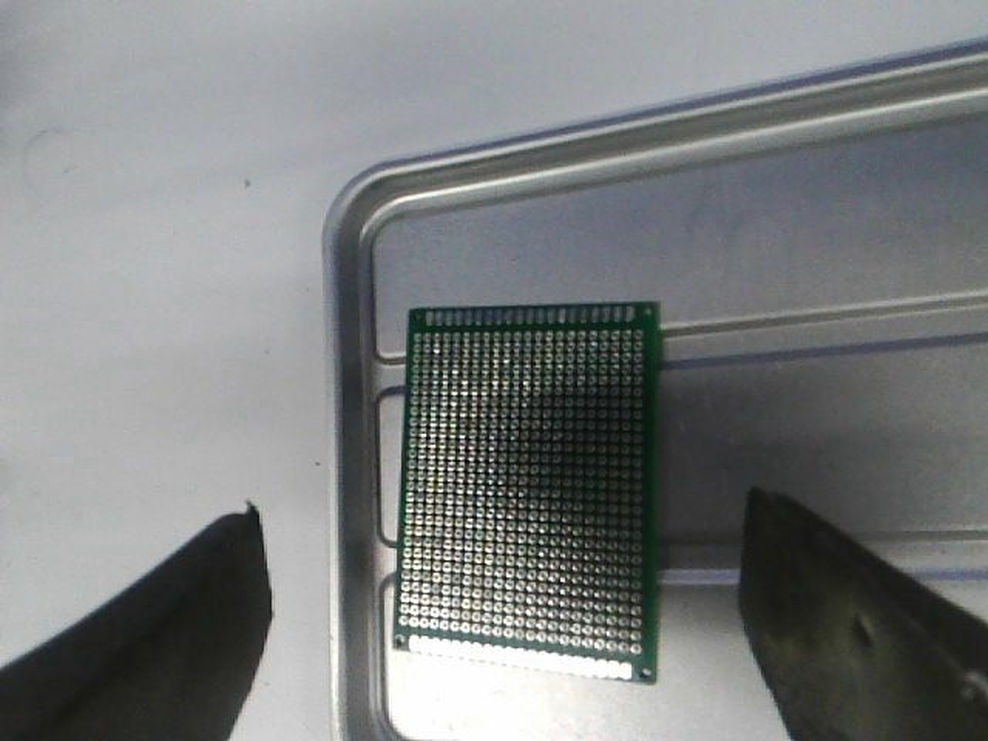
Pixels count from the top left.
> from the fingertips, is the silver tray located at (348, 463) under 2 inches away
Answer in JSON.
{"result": false}
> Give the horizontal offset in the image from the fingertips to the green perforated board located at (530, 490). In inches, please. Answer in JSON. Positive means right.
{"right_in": 0.2}
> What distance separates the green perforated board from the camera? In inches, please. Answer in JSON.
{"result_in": 6.8}
